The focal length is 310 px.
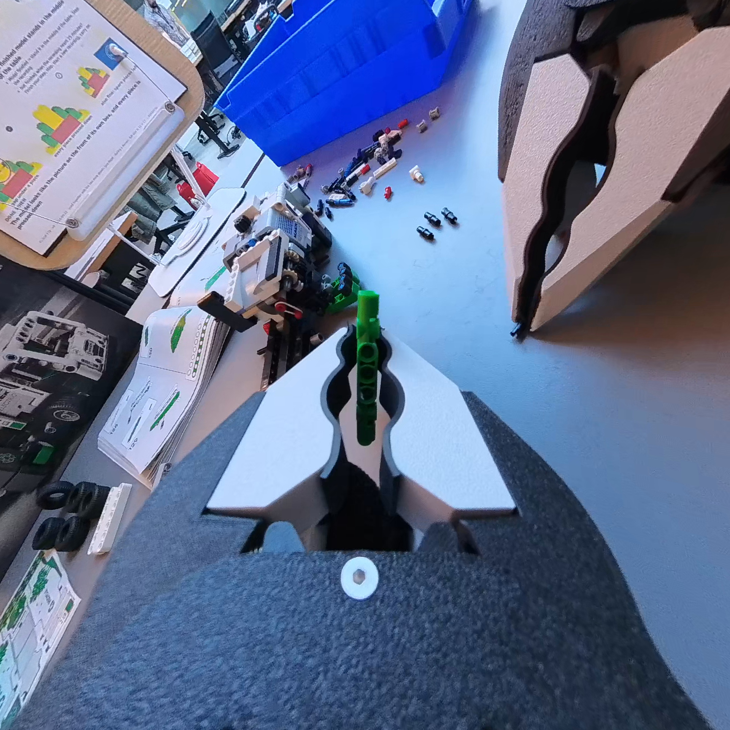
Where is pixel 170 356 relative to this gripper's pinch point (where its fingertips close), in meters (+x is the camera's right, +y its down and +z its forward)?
(-0.220, 0.005, 0.195)

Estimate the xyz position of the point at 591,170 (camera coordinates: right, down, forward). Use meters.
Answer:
(0.109, -0.094, 0.147)

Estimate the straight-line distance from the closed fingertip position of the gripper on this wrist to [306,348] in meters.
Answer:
0.088

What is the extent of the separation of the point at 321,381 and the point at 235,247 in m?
0.195

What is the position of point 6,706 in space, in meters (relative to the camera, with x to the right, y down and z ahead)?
(-0.285, 0.272, 0.243)

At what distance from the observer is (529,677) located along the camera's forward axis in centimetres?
4.0

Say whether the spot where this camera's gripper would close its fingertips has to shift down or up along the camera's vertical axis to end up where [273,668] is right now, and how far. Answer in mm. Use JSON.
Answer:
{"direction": "down", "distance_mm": 55}

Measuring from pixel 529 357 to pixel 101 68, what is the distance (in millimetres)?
591

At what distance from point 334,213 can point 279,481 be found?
0.308 m

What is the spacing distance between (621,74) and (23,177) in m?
0.570

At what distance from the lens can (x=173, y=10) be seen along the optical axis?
4.353 meters

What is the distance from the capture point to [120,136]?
38.7 cm

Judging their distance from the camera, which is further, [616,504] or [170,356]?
[170,356]

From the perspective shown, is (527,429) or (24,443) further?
(24,443)

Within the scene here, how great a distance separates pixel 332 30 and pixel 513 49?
0.872ft

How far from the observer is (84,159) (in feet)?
1.240

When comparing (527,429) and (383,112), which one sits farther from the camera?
(383,112)

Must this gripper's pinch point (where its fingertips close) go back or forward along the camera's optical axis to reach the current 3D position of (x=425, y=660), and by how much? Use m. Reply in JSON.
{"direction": "back", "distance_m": 0.111}

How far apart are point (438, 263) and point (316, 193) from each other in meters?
0.229

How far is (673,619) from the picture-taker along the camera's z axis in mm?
92

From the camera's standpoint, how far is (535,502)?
0.065 metres

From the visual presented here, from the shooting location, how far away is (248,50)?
3787 millimetres

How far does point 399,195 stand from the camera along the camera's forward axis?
0.267 meters

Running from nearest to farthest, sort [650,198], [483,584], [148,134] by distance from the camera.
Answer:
1. [483,584]
2. [650,198]
3. [148,134]

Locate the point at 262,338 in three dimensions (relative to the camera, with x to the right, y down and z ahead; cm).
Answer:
(-9.5, -2.5, 28.4)

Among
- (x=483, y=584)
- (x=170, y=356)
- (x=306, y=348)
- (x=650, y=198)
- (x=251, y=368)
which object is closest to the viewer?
(x=483, y=584)

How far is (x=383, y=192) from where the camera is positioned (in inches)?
11.16
